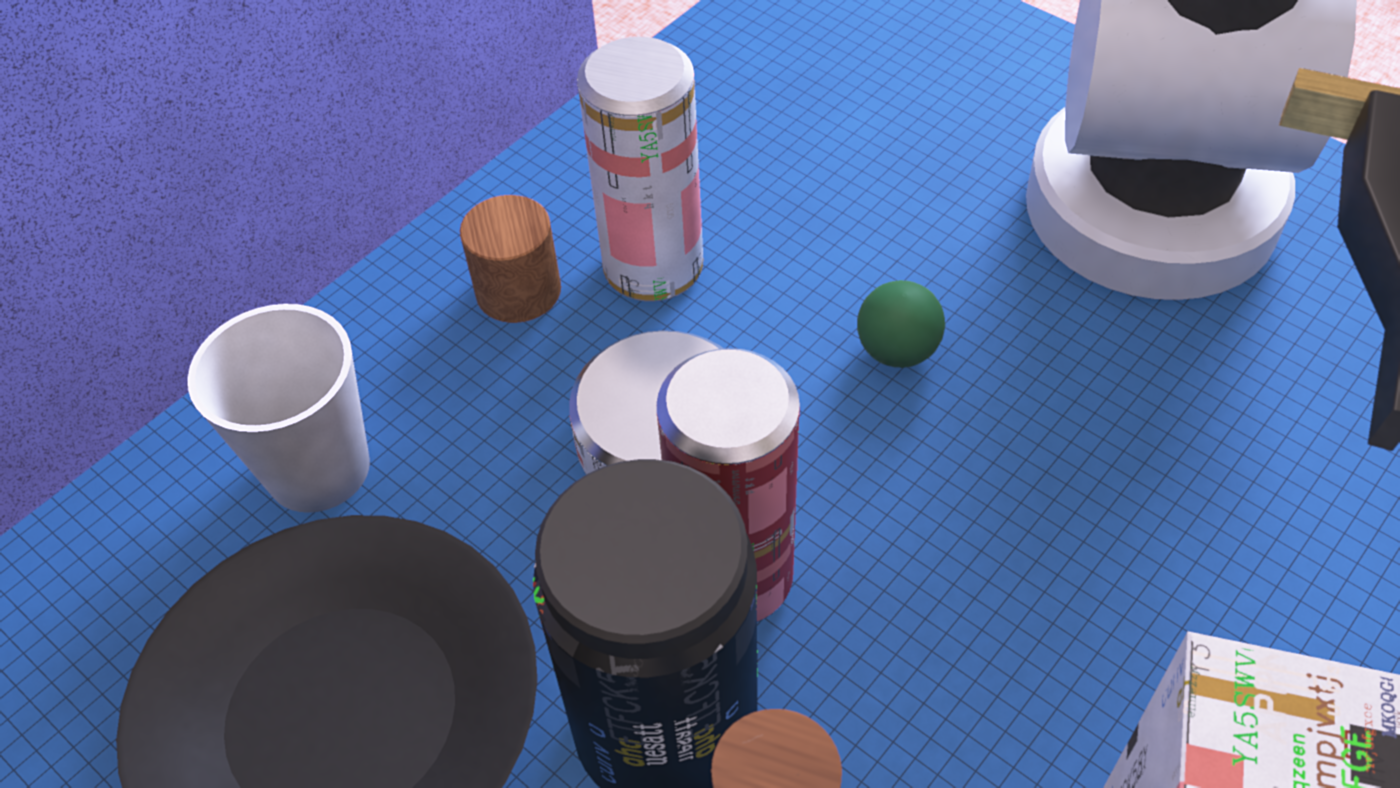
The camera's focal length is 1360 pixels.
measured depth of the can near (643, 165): 0.62 m
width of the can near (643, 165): 0.05 m
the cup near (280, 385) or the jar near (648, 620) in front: the jar
